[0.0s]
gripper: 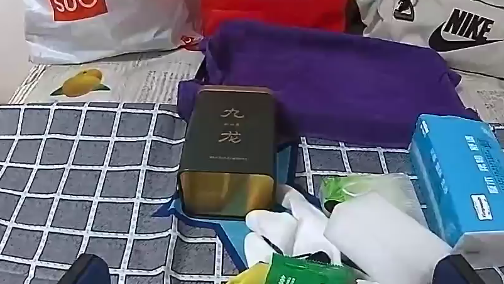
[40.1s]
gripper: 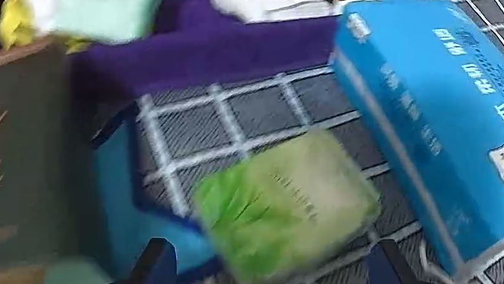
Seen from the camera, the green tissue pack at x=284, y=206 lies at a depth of 169 mm.
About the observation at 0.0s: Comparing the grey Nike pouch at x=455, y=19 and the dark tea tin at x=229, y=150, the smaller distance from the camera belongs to the dark tea tin.
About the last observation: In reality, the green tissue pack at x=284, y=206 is 76 mm wide.
